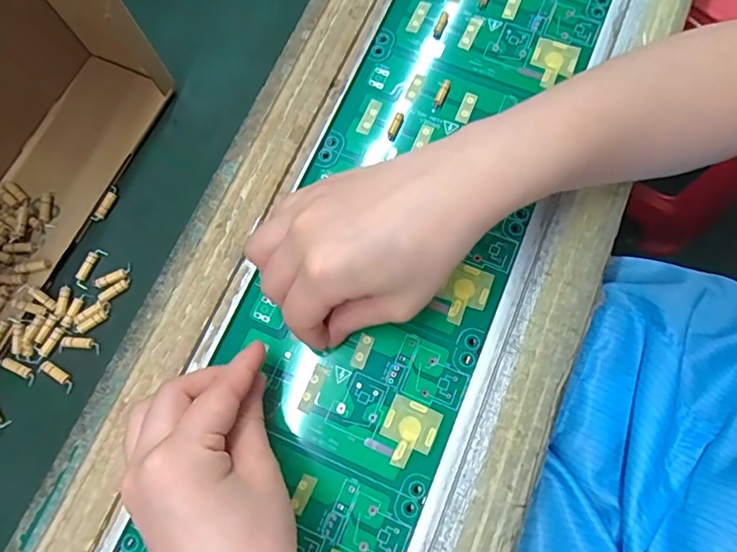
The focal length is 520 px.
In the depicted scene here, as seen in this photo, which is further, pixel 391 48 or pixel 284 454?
pixel 391 48

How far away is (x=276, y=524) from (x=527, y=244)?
7.92 inches

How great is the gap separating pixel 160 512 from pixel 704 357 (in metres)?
0.417

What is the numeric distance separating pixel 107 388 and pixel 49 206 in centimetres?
11.5

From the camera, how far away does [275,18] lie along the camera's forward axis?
35.0 centimetres

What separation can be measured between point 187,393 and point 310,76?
0.210m

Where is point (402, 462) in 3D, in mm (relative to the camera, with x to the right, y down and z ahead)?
(18, 100, 278)

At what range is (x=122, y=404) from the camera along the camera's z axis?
28.0 cm

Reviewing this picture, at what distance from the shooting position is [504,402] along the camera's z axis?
0.902ft

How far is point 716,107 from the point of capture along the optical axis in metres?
0.270

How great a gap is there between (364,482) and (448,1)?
0.316m

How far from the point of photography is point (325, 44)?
34.1 cm

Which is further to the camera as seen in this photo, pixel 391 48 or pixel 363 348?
pixel 391 48

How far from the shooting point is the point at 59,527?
26.3 centimetres

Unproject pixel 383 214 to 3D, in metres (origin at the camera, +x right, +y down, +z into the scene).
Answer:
(0.007, -0.028, 0.235)

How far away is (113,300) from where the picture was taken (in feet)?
0.969

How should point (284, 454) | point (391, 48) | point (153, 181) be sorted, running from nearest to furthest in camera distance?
point (284, 454) < point (153, 181) < point (391, 48)

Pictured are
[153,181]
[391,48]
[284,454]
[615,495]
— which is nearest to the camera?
[284,454]

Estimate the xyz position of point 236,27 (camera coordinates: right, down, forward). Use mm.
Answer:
(-88, -167, 349)

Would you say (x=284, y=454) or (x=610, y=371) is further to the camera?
(x=610, y=371)

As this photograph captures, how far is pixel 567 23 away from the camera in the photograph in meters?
0.349

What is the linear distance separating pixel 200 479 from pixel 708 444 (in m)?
0.381

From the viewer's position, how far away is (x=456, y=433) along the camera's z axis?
0.279 m
